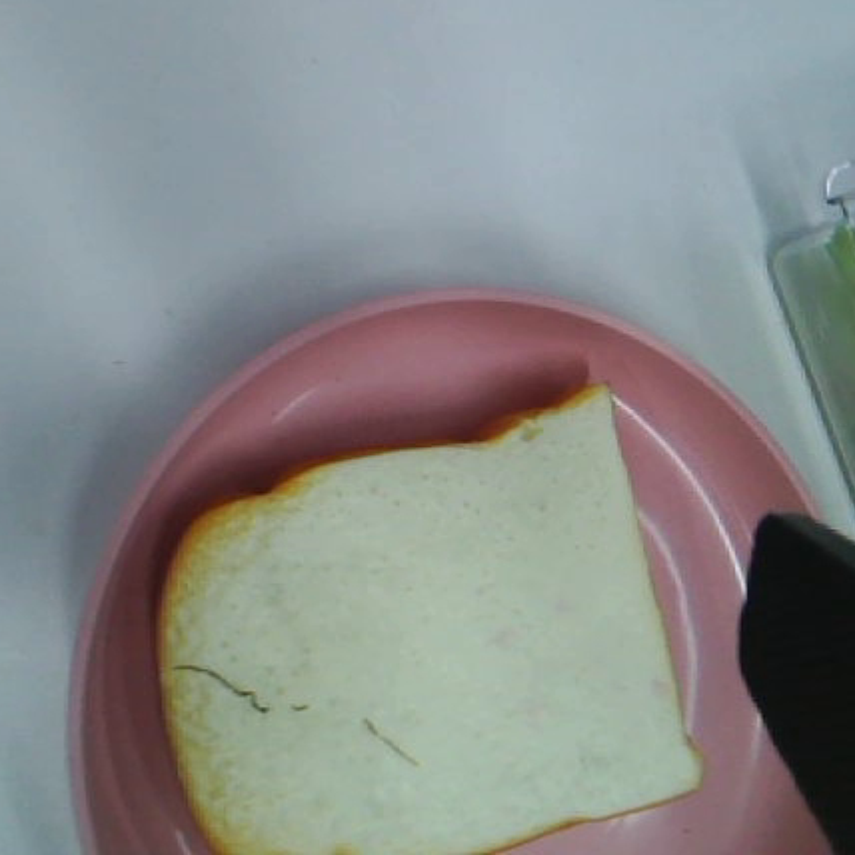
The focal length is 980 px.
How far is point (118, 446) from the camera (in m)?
0.261
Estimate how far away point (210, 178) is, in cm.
27.2
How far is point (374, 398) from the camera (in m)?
0.267
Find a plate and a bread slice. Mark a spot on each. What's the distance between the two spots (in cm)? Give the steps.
Plate: pixel (420, 366), depth ≈ 26.8 cm
Bread slice: pixel (416, 660), depth ≈ 25.0 cm
Difference in the image plane ≈ 7.4 cm
Depth difference = 26.8 - 25.0 = 1.8 cm
Total distance = √(difference in the image plane² + depth difference²) = √(7.4² + 1.8²) = 7.6 cm
